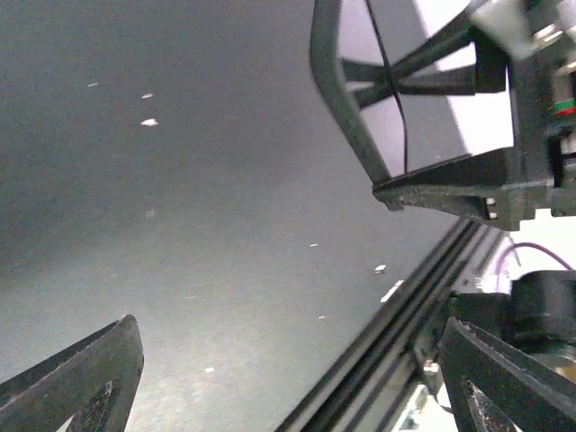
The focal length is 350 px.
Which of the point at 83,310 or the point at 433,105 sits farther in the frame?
the point at 433,105

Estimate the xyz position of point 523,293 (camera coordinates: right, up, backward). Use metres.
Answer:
(0.236, -0.076, -0.352)

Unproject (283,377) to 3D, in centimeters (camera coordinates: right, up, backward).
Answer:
(-0.4, -11.7, -25.9)

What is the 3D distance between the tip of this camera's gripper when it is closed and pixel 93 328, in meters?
0.138

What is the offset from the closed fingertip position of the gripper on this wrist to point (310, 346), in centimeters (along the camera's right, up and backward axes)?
(1.6, -7.0, -18.7)

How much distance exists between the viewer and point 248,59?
29.1 centimetres

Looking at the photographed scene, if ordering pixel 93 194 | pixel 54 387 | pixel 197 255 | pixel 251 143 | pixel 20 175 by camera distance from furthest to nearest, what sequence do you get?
1. pixel 251 143
2. pixel 197 255
3. pixel 93 194
4. pixel 20 175
5. pixel 54 387

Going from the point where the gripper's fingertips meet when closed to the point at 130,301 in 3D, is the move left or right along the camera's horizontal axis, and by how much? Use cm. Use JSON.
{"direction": "left", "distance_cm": 9.0}

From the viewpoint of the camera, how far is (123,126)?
21.2cm

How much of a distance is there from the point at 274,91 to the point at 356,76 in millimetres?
111

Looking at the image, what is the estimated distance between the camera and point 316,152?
32.8 centimetres

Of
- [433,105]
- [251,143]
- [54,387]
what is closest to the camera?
[54,387]

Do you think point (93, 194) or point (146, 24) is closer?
point (93, 194)

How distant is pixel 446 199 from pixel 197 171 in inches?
6.24

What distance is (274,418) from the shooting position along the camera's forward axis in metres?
0.248

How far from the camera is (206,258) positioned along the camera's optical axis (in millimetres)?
235

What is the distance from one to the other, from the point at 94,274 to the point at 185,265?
53mm

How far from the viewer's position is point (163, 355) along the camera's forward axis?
20.5 centimetres

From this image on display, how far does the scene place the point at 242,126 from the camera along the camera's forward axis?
0.274 m

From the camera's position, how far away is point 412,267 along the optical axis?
1.344 feet

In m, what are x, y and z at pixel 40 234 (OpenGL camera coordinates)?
(-0.125, -0.008, -0.175)

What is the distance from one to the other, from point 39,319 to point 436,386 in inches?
14.75

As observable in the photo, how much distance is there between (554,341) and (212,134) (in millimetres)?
352

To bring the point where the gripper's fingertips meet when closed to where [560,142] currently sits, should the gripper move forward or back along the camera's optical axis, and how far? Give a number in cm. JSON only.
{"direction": "forward", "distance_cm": 4.8}

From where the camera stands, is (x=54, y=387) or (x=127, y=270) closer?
(x=54, y=387)

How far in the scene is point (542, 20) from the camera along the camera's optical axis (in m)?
0.116

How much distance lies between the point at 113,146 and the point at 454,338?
0.201m
